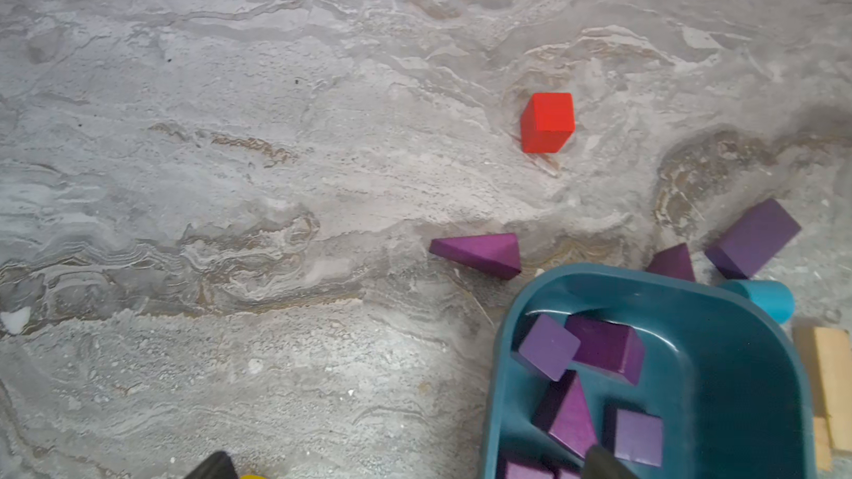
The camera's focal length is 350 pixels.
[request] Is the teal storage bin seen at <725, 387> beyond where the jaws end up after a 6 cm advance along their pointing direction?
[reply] Yes
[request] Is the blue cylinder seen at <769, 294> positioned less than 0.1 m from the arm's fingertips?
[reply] No
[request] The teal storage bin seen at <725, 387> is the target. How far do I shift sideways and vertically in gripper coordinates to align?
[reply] You'd move 198 mm right and 75 mm down.
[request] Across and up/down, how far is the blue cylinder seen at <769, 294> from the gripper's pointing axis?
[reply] The gripper should go 236 mm right and 31 mm down.
